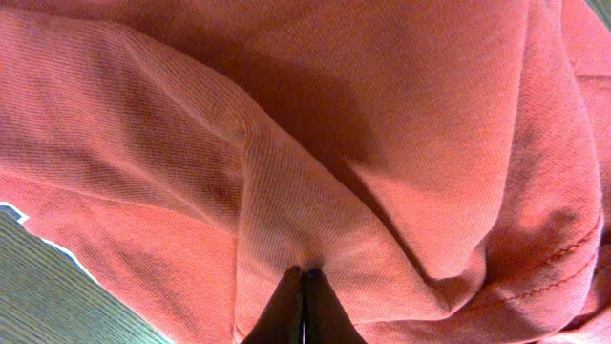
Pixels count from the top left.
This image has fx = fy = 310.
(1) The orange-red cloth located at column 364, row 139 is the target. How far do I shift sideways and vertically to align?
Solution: 17 mm to the right and 44 mm up
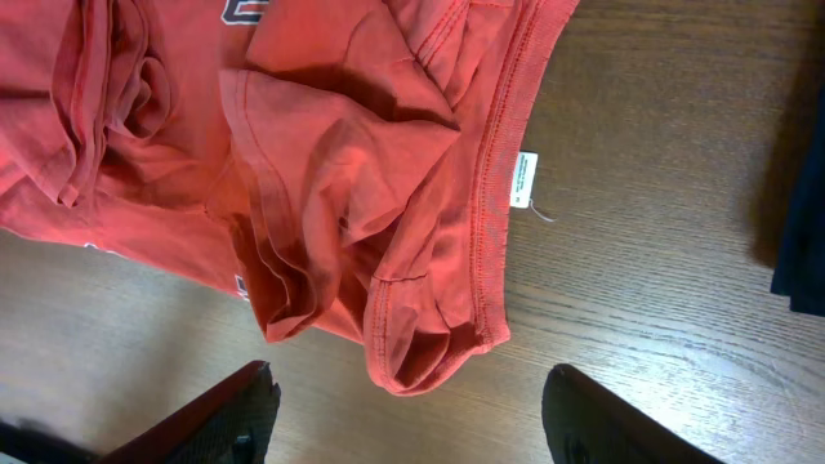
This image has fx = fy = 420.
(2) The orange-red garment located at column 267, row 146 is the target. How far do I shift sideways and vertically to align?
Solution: 84 mm to the left and 15 mm up
